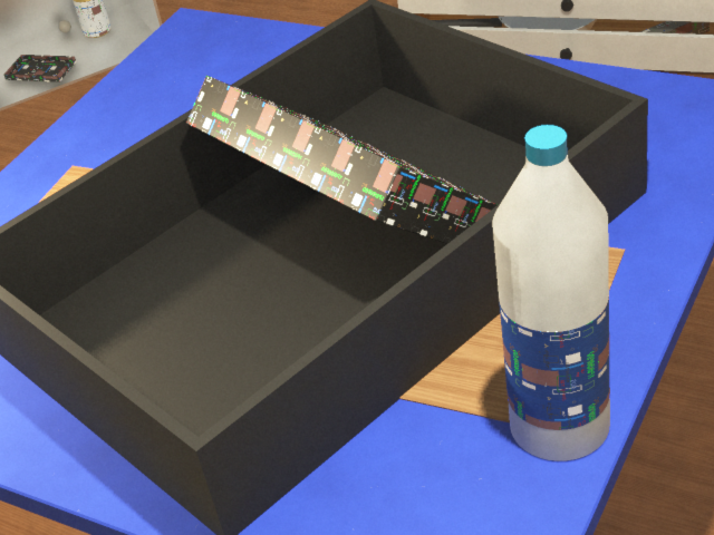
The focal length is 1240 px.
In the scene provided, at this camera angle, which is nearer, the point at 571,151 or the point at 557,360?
the point at 557,360

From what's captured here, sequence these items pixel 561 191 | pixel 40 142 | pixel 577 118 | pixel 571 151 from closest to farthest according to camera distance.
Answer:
pixel 561 191 < pixel 571 151 < pixel 577 118 < pixel 40 142

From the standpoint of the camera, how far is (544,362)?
3.295 feet

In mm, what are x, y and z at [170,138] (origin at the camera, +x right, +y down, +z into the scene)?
(-204, -141, 1356)

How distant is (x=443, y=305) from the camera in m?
1.153

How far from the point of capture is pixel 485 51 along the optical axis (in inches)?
54.86

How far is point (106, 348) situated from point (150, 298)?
0.263ft

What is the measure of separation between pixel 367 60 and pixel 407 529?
68.1 cm

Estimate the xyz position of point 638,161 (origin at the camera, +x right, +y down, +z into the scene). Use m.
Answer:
(0.295, -0.111, 1.305)

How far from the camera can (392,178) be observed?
1.144m

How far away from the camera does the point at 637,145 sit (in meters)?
1.291

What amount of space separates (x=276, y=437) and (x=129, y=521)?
0.161 meters

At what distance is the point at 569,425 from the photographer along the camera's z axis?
3.444 feet

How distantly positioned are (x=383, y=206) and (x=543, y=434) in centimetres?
25.4

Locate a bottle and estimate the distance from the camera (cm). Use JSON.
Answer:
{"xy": [553, 303], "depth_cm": 96.0}

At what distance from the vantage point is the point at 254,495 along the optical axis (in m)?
1.063

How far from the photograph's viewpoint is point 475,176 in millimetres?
1404

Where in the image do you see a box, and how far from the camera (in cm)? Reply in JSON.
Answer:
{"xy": [337, 163], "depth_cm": 118.6}

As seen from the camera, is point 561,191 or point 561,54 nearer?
point 561,191
